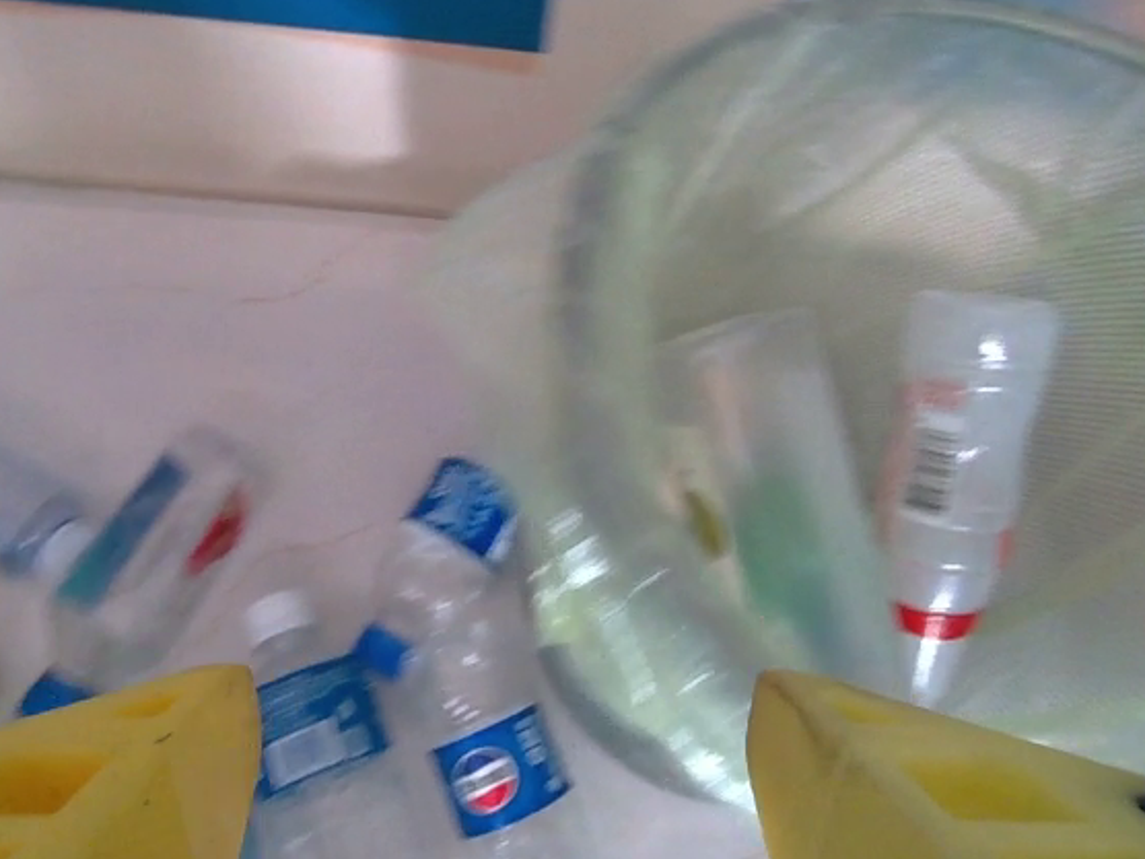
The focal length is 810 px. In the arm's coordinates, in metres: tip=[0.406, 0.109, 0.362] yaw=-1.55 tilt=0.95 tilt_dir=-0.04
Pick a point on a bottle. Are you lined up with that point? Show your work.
Bottle: pixel (443, 643)
Going straight down, the gripper lands at: (442, 806)
Offset right in the image ≈ -0.002 m
Offset up in the image ≈ 0.073 m
Image right, in the arm's axes = (cos(yaw), sin(yaw)) = (cos(-1.55), sin(-1.55)) = (0.021, -1.000)
Image up, in the arm's axes = (-sin(yaw), cos(yaw)) = (1.000, 0.021)
Move = offset right * image right + offset up * image up = -0.002 * (0.021, -1.000) + 0.073 * (1.000, 0.021) = (0.073, 0.004) m
New position = tip + move = (0.406, 0.109) + (0.073, 0.004) = (0.479, 0.113) m
Distance to move = sqrt(0.073^2 + 0.004^2) = 0.073 m
Lined up (within 0.02 m)? 0.073 >= 0.02, so no
